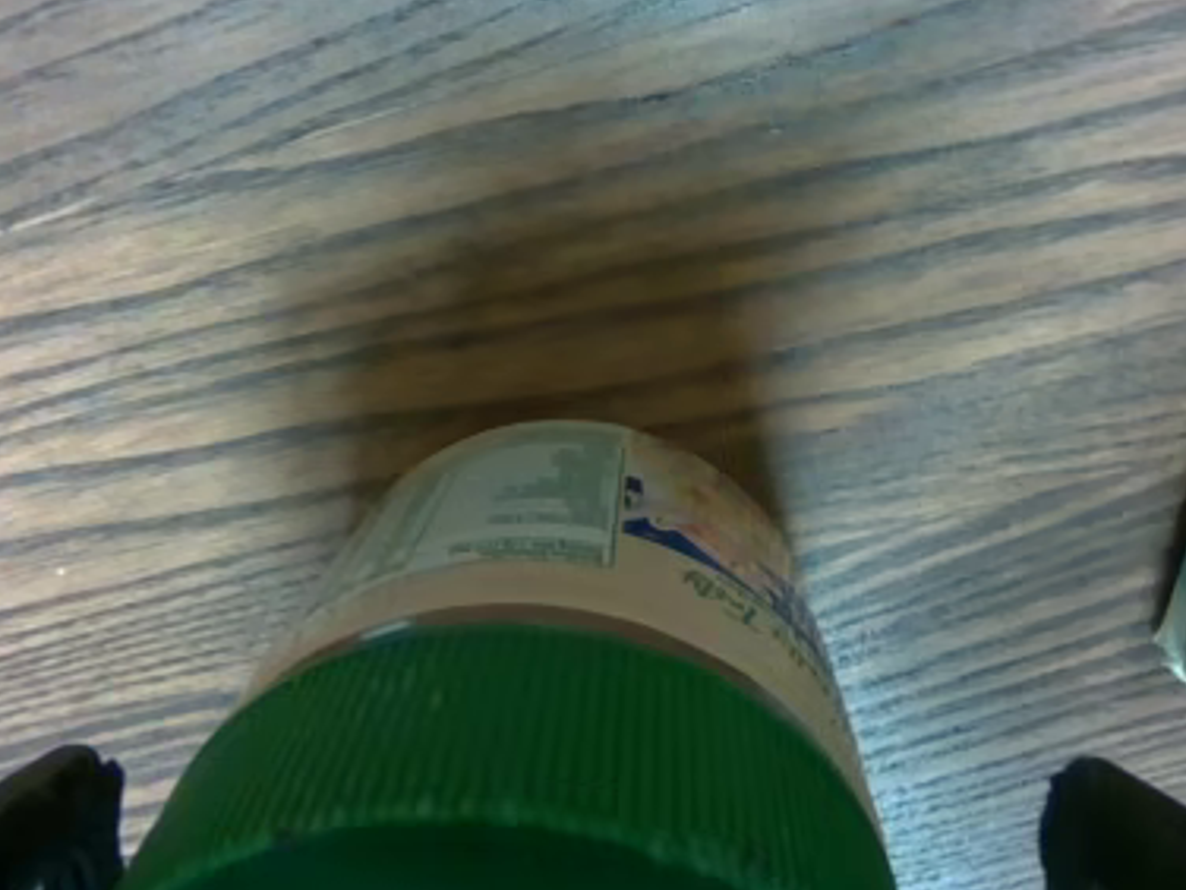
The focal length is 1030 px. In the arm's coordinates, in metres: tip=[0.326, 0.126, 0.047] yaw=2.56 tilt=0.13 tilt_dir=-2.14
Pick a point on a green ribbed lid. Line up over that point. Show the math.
Green ribbed lid: at (503, 815)
Where the gripper would land: (610, 560)
Offset right in the image ≈ -0.007 m
Offset up in the image ≈ 0.021 m (as if seen from straight overhead; perspective puts the point's pixel below the landing spot)
Image right, in the arm's axes = (cos(yaw), sin(yaw)) = (cos(2.56), sin(2.56)) = (-0.836, 0.549)
Image up, in the arm's axes = (-sin(yaw), cos(yaw)) = (-0.549, -0.836)
Move = offset right · image right + offset up · image up = -0.007 · (-0.836, 0.549) + 0.021 · (-0.549, -0.836) = (-0.006, -0.021) m
Goal = tip + move = (0.326, 0.126) + (-0.006, -0.021) = (0.320, 0.105) m
Distance to move = √((-0.006)² + (-0.021)²) = 0.022 m
Lined up to begin with (within 0.02 m)? 0.022 ≥ 0.02, so no
